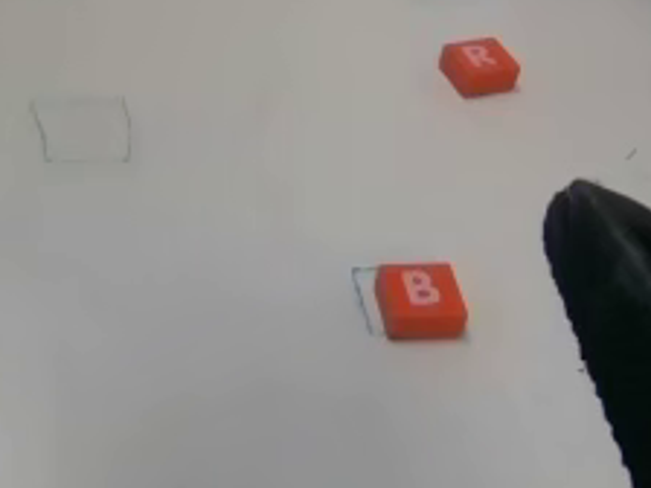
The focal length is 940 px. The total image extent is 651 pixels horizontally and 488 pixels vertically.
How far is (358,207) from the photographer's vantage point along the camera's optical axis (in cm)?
45.0

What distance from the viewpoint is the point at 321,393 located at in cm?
37.2

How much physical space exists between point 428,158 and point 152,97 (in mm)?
144

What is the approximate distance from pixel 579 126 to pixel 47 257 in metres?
0.279

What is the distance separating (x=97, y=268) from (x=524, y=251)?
0.620 feet

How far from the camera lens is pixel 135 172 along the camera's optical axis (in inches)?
17.53

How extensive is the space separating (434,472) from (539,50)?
0.290m

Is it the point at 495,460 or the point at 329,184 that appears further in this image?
the point at 329,184

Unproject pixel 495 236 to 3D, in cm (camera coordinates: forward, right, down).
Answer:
(44.9, 7.3, -0.3)

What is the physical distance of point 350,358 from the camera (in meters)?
0.387

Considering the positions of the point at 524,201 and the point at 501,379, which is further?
the point at 524,201

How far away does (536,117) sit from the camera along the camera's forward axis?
516 millimetres

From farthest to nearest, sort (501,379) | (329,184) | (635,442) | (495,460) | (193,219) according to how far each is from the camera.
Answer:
(329,184) → (193,219) → (501,379) → (495,460) → (635,442)

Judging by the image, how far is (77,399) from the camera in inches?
13.79

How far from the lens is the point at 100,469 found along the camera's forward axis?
33.2 centimetres

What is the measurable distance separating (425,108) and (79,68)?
185mm

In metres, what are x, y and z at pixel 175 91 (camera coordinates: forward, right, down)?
(0.494, -0.080, -0.081)

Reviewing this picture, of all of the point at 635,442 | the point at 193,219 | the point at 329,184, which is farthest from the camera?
the point at 329,184

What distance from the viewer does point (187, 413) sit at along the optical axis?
355mm

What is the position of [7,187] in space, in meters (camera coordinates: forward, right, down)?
(0.426, -0.150, -0.027)

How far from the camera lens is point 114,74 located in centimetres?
49.8

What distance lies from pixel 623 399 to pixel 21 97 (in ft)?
1.380

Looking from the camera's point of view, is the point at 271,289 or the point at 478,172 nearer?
the point at 271,289
